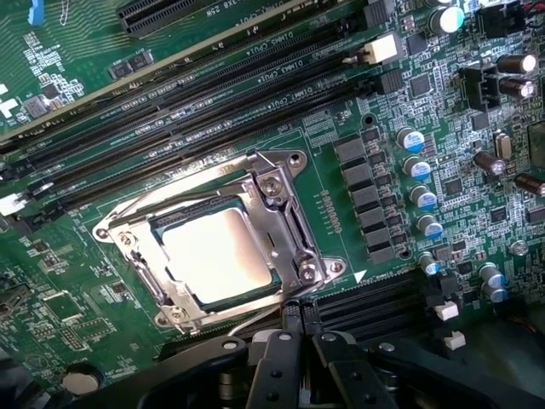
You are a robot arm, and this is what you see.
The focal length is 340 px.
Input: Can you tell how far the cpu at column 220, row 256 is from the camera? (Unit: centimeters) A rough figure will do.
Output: 15 centimeters
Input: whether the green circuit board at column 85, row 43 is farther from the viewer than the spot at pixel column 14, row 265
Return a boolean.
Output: False
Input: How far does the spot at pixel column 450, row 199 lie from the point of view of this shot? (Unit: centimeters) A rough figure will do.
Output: 14 centimeters
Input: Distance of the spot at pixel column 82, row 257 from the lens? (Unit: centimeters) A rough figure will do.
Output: 16 centimeters
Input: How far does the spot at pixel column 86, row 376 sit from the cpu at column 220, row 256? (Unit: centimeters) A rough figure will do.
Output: 12 centimeters
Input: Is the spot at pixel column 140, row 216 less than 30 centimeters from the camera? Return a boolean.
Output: True
